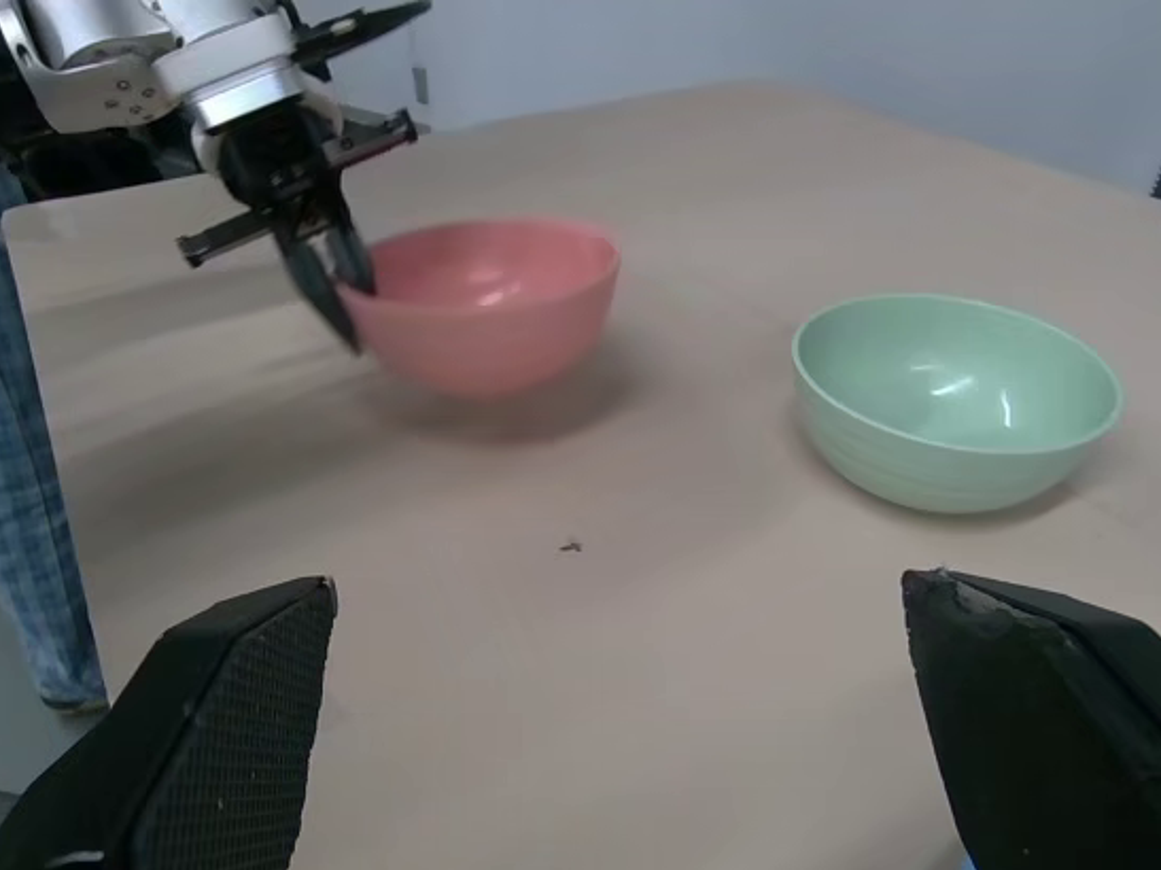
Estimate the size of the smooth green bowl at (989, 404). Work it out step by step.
Physical size ≈ 13.1 cm
Edges: (801, 404), (1121, 404)
Size in the image = 1121 − 801 = 320 px
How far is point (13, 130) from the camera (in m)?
0.340
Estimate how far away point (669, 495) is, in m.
0.368
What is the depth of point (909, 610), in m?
0.099
